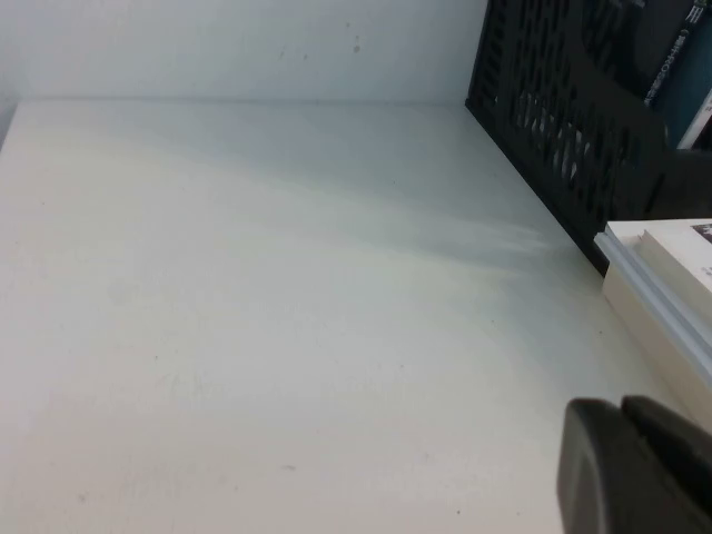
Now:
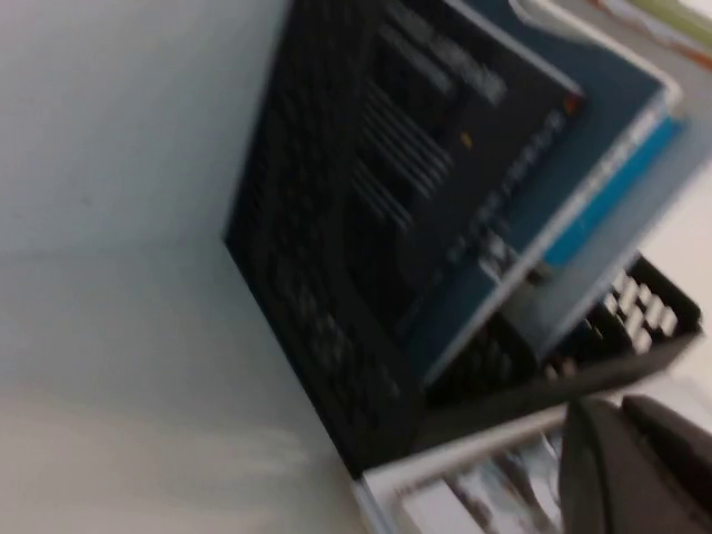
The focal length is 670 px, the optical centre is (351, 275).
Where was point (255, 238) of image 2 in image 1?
[497, 88]
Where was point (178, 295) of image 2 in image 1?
[426, 141]
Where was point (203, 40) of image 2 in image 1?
out of view
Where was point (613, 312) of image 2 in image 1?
out of view
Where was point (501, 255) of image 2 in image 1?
out of view
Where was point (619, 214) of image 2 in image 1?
out of view
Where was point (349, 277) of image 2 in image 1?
[591, 73]
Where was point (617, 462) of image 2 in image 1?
on the gripper
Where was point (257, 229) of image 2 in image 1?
[499, 78]
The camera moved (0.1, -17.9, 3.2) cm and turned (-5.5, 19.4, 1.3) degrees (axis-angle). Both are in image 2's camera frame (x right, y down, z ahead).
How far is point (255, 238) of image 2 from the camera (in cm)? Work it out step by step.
Same point in image 1: (497, 88)
Lens distortion: small
Corrected for the turn = (497, 88) rotated by (5.5, -19.4, -1.3) degrees = (263, 19)
Parallax in y = 19 - 238 = -219 px
Pixels from centre = 19 - 275 = -256 px
Depth = (focal length · move down - pixels from centre · move ahead) / parallax = (670 · (-17.9) - (-256) · 3.2) / (-219) = (-11993 - (-819.2)) / (-219) = -11173.8 / (-219) = 51.0 cm
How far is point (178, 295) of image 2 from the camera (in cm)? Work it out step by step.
Same point in image 1: (426, 141)
Lens distortion: small
Corrected for the turn = (426, 141) rotated by (5.5, -19.4, -1.3) degrees = (191, 69)
Parallax in y = 69 - 295 = -226 px
Pixels from centre = 69 - 275 = -206 px
Depth = (focal length · move down - pixels from centre · move ahead) / parallax = (670 · (-17.9) - (-206) · 3.2) / (-226) = (-11993 - (-659.2)) / (-226) = -11333.8 / (-226) = 50.1 cm
